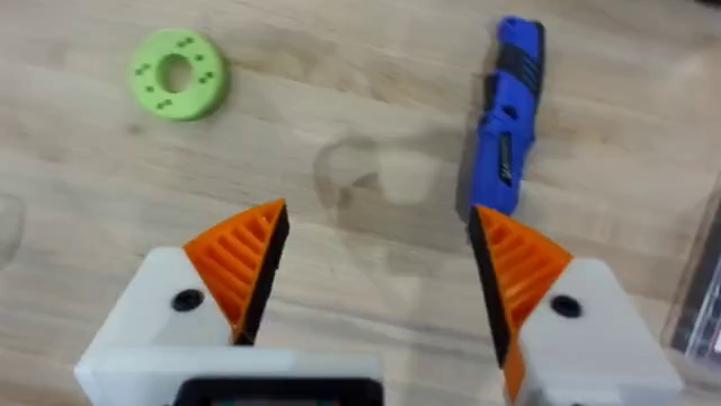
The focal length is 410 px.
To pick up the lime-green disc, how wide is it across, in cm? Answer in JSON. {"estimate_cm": 9.4}
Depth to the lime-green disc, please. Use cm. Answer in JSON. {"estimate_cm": 40.4}
